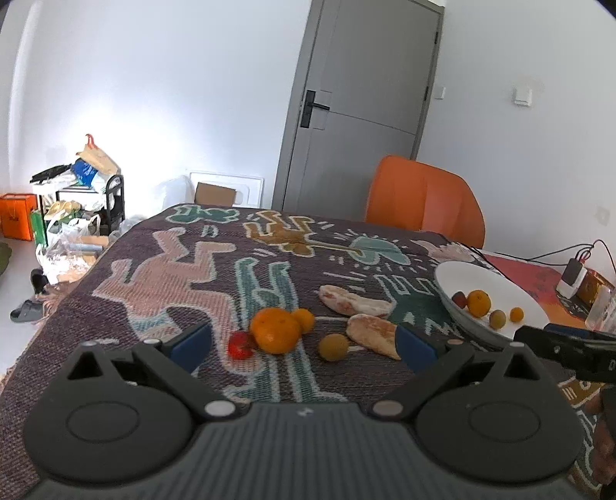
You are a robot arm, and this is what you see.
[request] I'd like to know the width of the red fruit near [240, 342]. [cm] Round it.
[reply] That'd be about 2 cm.
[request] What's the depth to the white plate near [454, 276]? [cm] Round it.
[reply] Roughly 40 cm from the viewpoint.
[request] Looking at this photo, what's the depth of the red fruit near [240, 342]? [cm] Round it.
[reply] The depth is 22 cm.
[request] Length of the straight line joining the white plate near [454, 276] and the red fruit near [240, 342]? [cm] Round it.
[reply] Estimated: 33 cm.
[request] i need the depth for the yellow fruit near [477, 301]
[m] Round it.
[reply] Close to 0.33 m.
